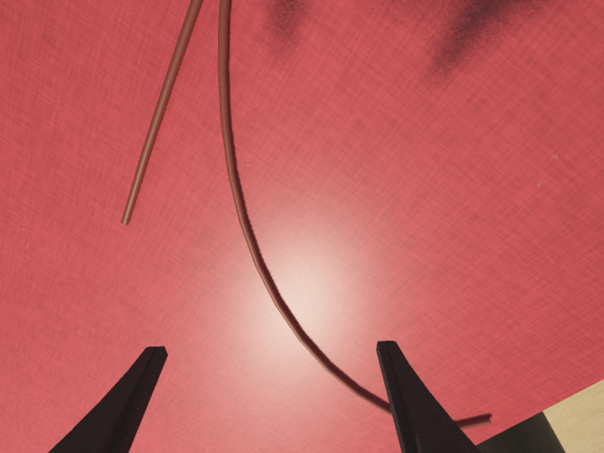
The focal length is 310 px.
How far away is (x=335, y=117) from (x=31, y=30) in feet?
0.516

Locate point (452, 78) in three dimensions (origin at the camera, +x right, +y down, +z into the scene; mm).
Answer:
(65, -64, 134)

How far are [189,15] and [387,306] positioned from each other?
18.1 cm

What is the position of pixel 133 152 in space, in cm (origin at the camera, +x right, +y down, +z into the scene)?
(-9.4, -4.1, 17.3)

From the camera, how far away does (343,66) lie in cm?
13.9

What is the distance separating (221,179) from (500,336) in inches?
7.33

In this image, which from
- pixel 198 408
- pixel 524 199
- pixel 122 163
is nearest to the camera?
pixel 524 199

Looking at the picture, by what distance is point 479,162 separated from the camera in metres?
0.146

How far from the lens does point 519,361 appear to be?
189 mm

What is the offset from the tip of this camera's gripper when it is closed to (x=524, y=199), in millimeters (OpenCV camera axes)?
(116, -49, 56)

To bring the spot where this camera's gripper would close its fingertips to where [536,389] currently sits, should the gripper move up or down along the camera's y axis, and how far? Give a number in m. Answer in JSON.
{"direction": "down", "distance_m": 0.066}

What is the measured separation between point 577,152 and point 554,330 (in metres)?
0.101

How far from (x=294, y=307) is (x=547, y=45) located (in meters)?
0.178

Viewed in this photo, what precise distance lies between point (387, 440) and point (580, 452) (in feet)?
5.301

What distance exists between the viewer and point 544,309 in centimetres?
17.2

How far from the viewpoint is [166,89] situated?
0.151 metres

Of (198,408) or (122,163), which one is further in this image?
(198,408)

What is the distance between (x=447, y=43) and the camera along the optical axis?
0.129 metres

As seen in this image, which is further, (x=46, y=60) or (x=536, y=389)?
(x=536, y=389)

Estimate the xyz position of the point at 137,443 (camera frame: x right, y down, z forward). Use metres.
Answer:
(-0.161, 0.211, 0.303)

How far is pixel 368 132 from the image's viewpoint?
148 millimetres

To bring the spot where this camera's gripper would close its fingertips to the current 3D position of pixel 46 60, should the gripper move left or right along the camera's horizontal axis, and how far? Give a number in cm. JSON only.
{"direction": "left", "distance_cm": 12.2}

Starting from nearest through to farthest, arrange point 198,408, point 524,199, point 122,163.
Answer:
point 524,199 < point 122,163 < point 198,408

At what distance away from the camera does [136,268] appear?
209 mm

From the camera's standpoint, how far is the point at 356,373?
216mm

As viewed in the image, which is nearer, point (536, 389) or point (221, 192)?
point (221, 192)

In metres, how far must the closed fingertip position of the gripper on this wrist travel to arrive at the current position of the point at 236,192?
0.097
